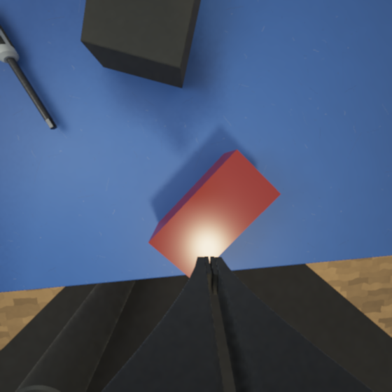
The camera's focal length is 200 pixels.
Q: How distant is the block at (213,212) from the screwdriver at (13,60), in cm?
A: Roughly 26.3 centimetres
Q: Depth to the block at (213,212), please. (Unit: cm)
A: Roughly 18.8 centimetres
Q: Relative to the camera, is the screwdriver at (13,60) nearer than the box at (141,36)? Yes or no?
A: No
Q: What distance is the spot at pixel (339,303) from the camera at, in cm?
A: Roughly 52.2 centimetres
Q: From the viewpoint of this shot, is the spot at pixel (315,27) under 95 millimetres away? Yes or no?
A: No
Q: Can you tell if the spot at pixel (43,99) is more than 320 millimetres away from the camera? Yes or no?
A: No
